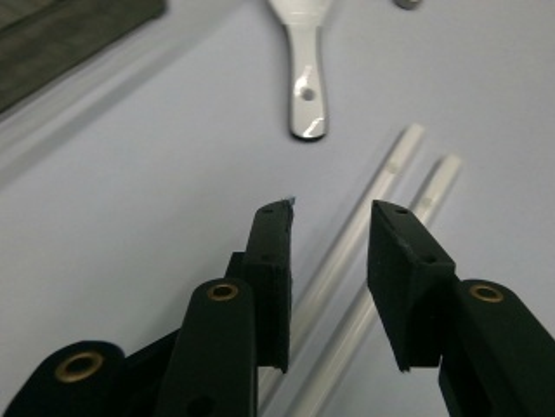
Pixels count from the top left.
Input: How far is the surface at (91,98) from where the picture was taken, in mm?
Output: 188
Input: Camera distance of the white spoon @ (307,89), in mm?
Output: 188
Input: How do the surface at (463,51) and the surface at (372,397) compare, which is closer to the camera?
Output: surface at (372,397)
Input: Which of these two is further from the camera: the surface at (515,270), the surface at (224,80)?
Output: surface at (224,80)
